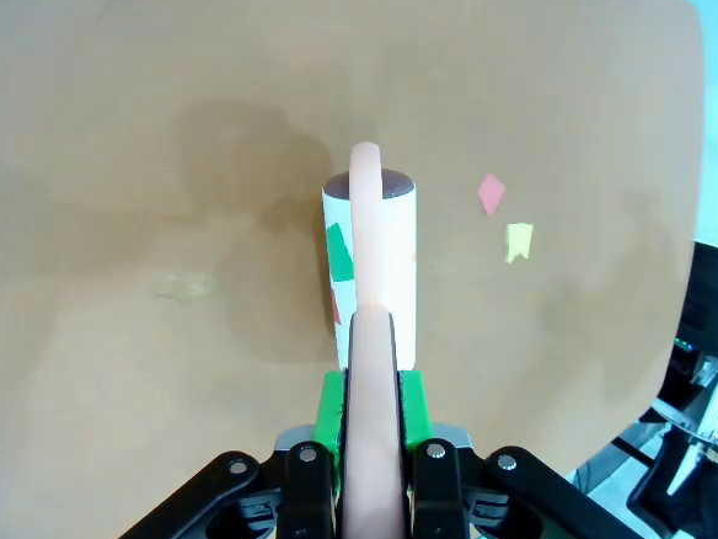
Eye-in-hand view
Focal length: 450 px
**Need to know the nearer one: the roller @ 369,260 or the spot at 102,421.**
The roller @ 369,260

**How far into the scene is the pink scrap @ 491,195, counting from the camera?**
Around 0.278 meters

**Tell me the distance from the viewpoint to the spot at 68,4.**
Around 0.140 meters

**Estimate, in the real 3D scene, the distance from the spot at 541,87 to the spot at 647,368.**
Around 0.442 meters

**Which is farther from the spot the photo was taken from, the spot at 193,378 or the spot at 188,519?**
The spot at 193,378

**If you measured from the camera, would the spot at 541,87 or the spot at 647,368 be closer?**
The spot at 541,87

**What's the camera's distance to the spot at 285,334?**
Around 0.239 meters

